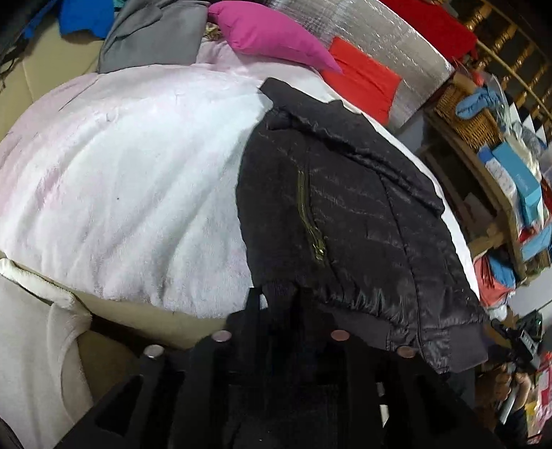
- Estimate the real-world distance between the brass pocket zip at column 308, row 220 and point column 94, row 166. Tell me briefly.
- Somewhere around 23.6 centimetres.
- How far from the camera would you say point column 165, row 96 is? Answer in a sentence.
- The camera is 28.4 centimetres from point column 165, row 96.
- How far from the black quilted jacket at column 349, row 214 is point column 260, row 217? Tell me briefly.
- Best guess: 12.8 centimetres.
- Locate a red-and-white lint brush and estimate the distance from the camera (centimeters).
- There isn't a red-and-white lint brush in this view.
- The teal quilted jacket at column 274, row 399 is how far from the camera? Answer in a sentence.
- I can't spot any teal quilted jacket.
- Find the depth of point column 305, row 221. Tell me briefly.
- About 20.8 centimetres from the camera.
